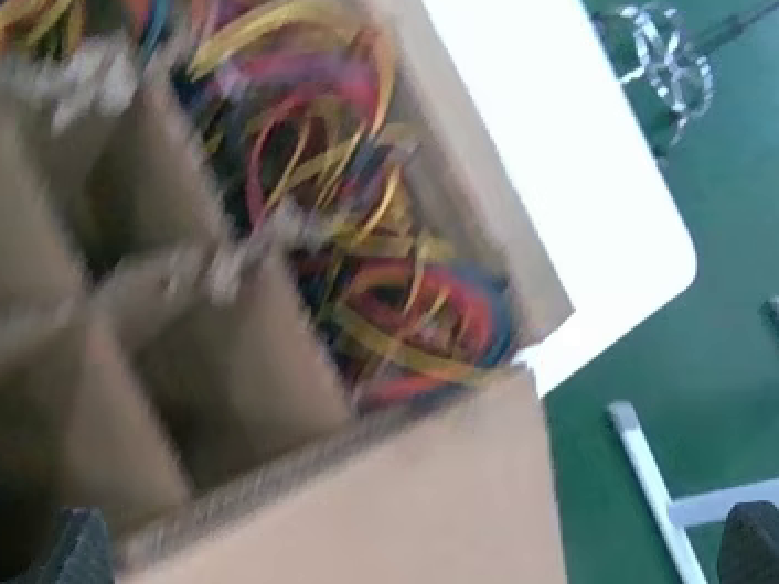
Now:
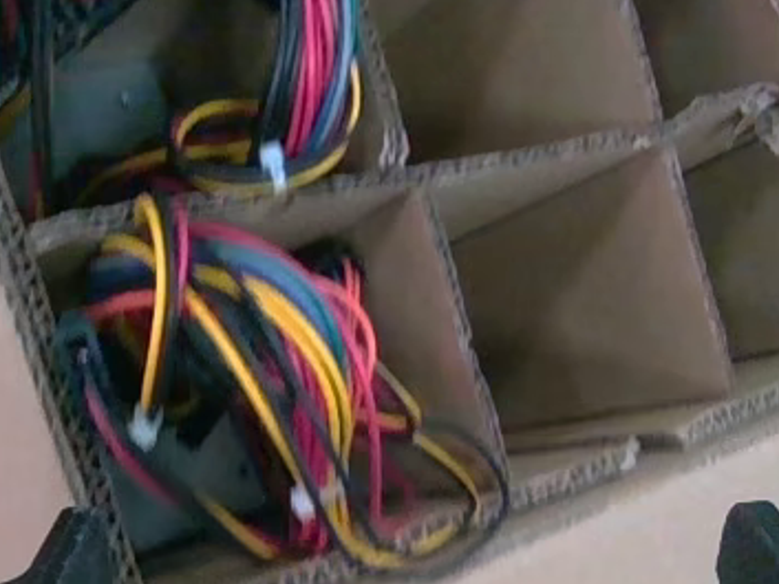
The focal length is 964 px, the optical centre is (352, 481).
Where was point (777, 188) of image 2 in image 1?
[246, 321]
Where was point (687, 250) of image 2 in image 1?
[130, 394]
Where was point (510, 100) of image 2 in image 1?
out of view
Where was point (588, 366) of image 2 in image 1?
[95, 497]
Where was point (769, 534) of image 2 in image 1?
on the gripper
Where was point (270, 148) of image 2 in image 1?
out of view
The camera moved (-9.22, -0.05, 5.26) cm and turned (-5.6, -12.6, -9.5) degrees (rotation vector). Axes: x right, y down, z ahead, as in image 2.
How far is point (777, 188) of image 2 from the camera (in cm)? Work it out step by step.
In image 1: (246, 321)
Lens distortion: small
With the camera's turn undone = (246, 321) rotated by (5.6, 12.6, 9.5) degrees = (495, 224)
Shift in x = 495 − 777 = -282 px
Pixels from centre = 495 − 352 = 143 px
Depth = (focal length × move right − pixels from centre × move ahead) ÷ shift = (964 × (-9.22) − 143 × 5.26) ÷ (-282) = (-8888.08 − 752.18) ÷ (-282) = -9640.26 ÷ (-282) = 34.2 cm
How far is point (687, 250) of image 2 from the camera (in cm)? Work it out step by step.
In image 1: (130, 394)
Lens distortion: small
With the camera's turn undone = (130, 394) rotated by (5.6, 12.6, 9.5) degrees = (368, 283)
Shift in x = 368 − 687 = -319 px
Pixels from centre = 368 − 352 = 16 px
Depth = (focal length × move right − pixels from centre × move ahead) ÷ shift = (964 × (-9.22) − 16 × 5.26) ÷ (-319) = (-8888.08 − 84.16) ÷ (-319) = -8972.24 ÷ (-319) = 28.1 cm
